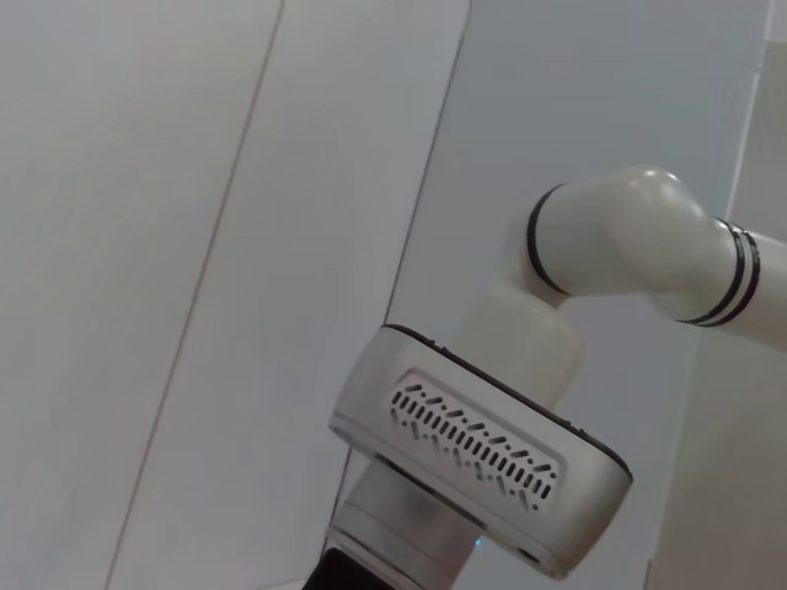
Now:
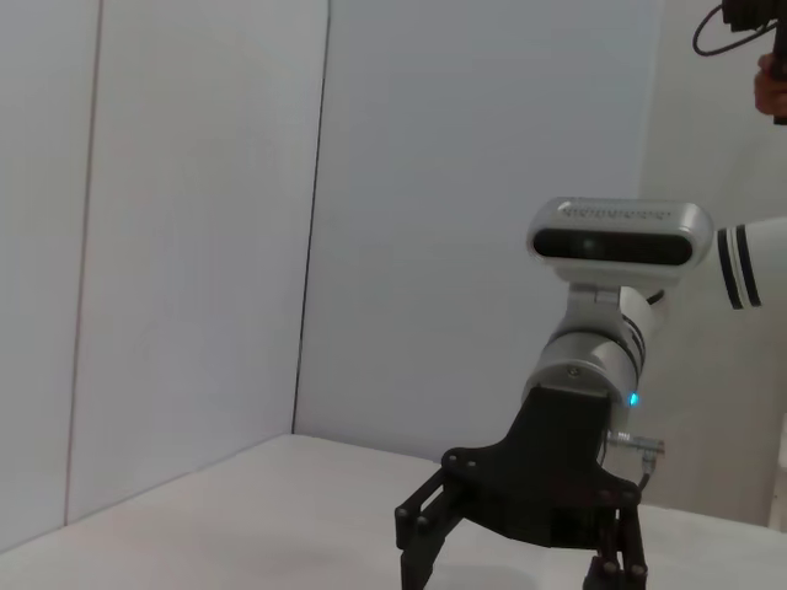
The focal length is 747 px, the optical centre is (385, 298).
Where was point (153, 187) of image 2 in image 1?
[241, 320]
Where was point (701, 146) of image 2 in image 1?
[753, 362]
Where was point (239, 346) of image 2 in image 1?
[281, 478]
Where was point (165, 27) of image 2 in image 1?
[282, 188]
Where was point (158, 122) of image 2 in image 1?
[258, 265]
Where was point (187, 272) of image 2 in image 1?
[252, 400]
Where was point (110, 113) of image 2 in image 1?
[222, 253]
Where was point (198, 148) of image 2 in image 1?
[286, 291]
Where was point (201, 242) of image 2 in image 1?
[269, 375]
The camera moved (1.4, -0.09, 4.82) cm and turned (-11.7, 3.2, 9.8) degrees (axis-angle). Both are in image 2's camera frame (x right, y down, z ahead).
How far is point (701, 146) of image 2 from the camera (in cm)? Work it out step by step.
In image 1: (753, 362)
Lens distortion: small
Without the rotation = (753, 362) rotated by (11.7, -3.2, -9.8) degrees = (699, 150)
Parallax in y = 150 - 146 = 4 px, too small to triangulate
Estimated depth ≈ 166.3 cm
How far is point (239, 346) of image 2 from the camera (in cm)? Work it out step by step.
In image 1: (281, 478)
Lens distortion: small
Without the rotation = (281, 478) rotated by (11.7, -3.2, -9.8) degrees = (261, 342)
Parallax in x = 261 - 239 = 22 px
Pixels from centre = 261 - 385 = -124 px
Depth = (focal length · move right - pixels from centre · move ahead) / parallax = (747 · 1.4 - (-124) · 4.82) / 22 = (1045.8 - (-597.68)) / 22 = 1643.48 / 22 = 74.7 cm
